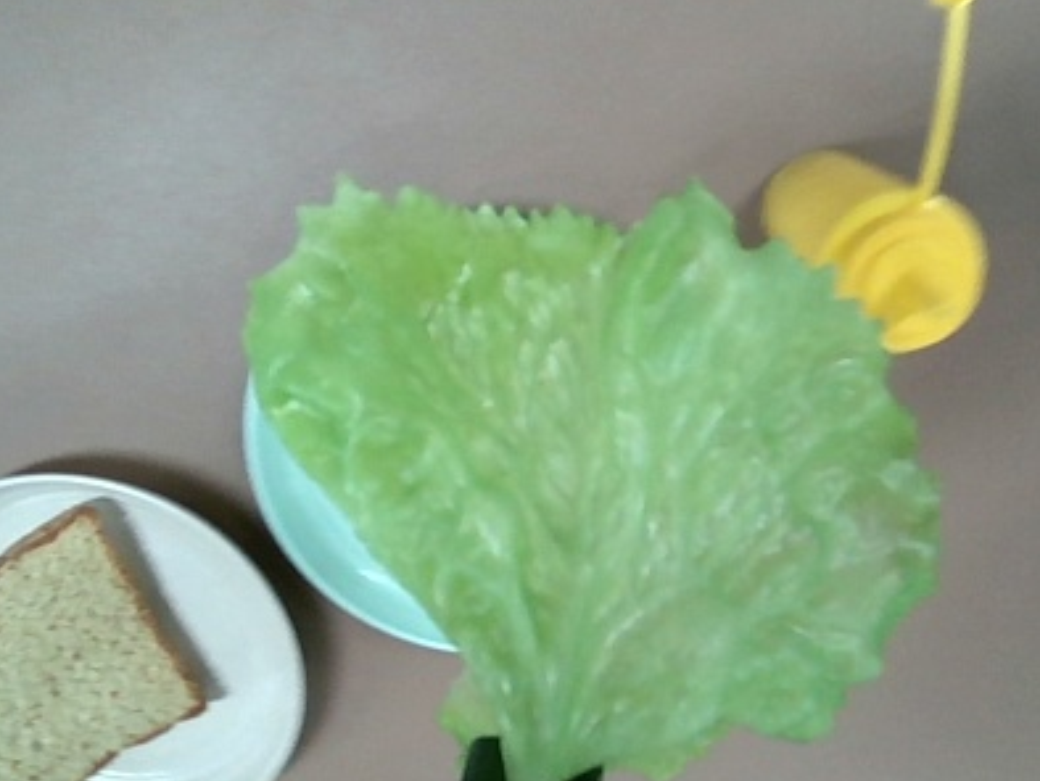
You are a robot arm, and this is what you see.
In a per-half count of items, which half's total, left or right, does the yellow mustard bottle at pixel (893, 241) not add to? Left
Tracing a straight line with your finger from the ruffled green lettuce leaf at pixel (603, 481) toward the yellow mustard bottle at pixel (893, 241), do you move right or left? Right
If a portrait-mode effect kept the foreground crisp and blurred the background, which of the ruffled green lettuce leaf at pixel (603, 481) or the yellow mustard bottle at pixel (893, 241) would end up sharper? The ruffled green lettuce leaf
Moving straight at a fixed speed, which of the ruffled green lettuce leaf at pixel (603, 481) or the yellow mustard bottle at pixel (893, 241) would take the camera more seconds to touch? The yellow mustard bottle
